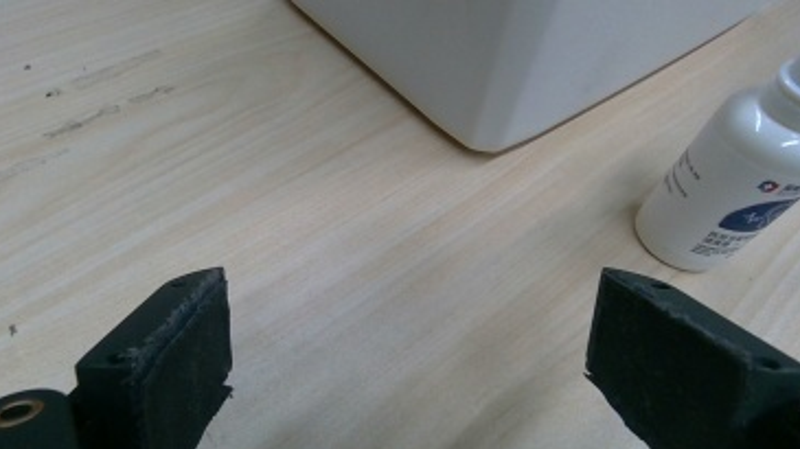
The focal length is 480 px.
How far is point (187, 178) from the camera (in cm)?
16.9
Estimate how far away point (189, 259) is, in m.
0.151
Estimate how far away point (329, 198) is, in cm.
16.7
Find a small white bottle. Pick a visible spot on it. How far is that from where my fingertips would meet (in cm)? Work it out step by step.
Where the fingertips would meet: at (408, 294), depth ≈ 11.4 cm
Small white bottle: at (757, 158), depth ≈ 11.8 cm
Forward = object depth − fingertip depth = 11.8 − 11.4 = 0.4 cm
Right of the fingertips ≈ 8.8 cm
Down from the fingertips ≈ -3.4 cm
Straight-line distance = √(forward² + right² + down²) = √(0.4² + 8.8² + (-3.4)²) = 9.4 cm
